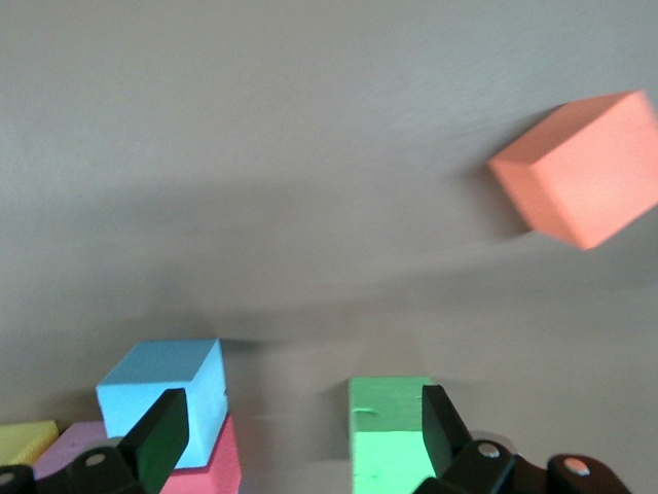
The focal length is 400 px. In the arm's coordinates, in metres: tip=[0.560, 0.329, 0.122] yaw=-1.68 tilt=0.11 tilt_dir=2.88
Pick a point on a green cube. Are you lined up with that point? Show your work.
Green cube: pixel (392, 463)
Going straight down, the gripper lands at: (317, 294)
Gap right in the picture ≈ 0.047 m
Gap up in the picture ≈ -0.090 m
Picture right, in the arm's axes = (cos(yaw), sin(yaw)) = (cos(-1.68), sin(-1.68)) = (-0.109, -0.994)
Picture up, in the arm's axes = (-sin(yaw), cos(yaw)) = (0.994, -0.109)
Move = gap right · picture right + gap up · picture up = 0.047 · (-0.109, -0.994) + (-0.090) · (0.994, -0.109) = (-0.095, -0.037) m
Goal = tip + move = (0.560, 0.329) + (-0.095, -0.037) = (0.465, 0.292) m
Distance to move = √((-0.095)² + (-0.037)²) = 0.102 m
Lined up (within 0.02 m)? 0.102 ≥ 0.02, so no
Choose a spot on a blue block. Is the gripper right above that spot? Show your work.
Blue block: pixel (156, 365)
Going straight down, the gripper lands at: (317, 294)
Gap right in the picture ≈ -0.101 m
Gap up in the picture ≈ -0.033 m
Picture right, in the arm's axes = (cos(yaw), sin(yaw)) = (cos(-1.68), sin(-1.68)) = (-0.109, -0.994)
Picture up, in the arm's axes = (-sin(yaw), cos(yaw)) = (0.994, -0.109)
Move = gap right · picture right + gap up · picture up = -0.101 · (-0.109, -0.994) + (-0.033) · (0.994, -0.109) = (-0.022, 0.104) m
Goal = tip + move = (0.560, 0.329) + (-0.022, 0.104) = (0.538, 0.433) m
Distance to move = √((-0.022)² + 0.104²) = 0.106 m
Lined up (within 0.02 m)? 0.106 ≥ 0.02, so no
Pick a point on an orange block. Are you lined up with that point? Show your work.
Orange block: pixel (579, 175)
Going straight down, the gripper lands at: (317, 294)
Gap right in the picture ≈ 0.143 m
Gap up in the picture ≈ 0.085 m
Picture right, in the arm's axes = (cos(yaw), sin(yaw)) = (cos(-1.68), sin(-1.68)) = (-0.109, -0.994)
Picture up, in the arm's axes = (-sin(yaw), cos(yaw)) = (0.994, -0.109)
Move = gap right · picture right + gap up · picture up = 0.143 · (-0.109, -0.994) + 0.085 · (0.994, -0.109) = (0.069, -0.151) m
Goal = tip + move = (0.560, 0.329) + (0.069, -0.151) = (0.629, 0.178) m
Distance to move = √(0.069² + (-0.151)²) = 0.166 m
Lined up (within 0.02 m)? 0.166 ≥ 0.02, so no
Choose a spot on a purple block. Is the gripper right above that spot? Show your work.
Purple block: pixel (80, 436)
Going straight down, the gripper lands at: (317, 294)
Gap right in the picture ≈ -0.180 m
Gap up in the picture ≈ -0.108 m
Picture right, in the arm's axes = (cos(yaw), sin(yaw)) = (cos(-1.68), sin(-1.68)) = (-0.109, -0.994)
Picture up, in the arm's axes = (-sin(yaw), cos(yaw)) = (0.994, -0.109)
Move = gap right · picture right + gap up · picture up = -0.180 · (-0.109, -0.994) + (-0.108) · (0.994, -0.109) = (-0.088, 0.191) m
Goal = tip + move = (0.560, 0.329) + (-0.088, 0.191) = (0.472, 0.520) m
Distance to move = √((-0.088)² + 0.191²) = 0.210 m
Lined up (within 0.02 m)? 0.210 ≥ 0.02, so no
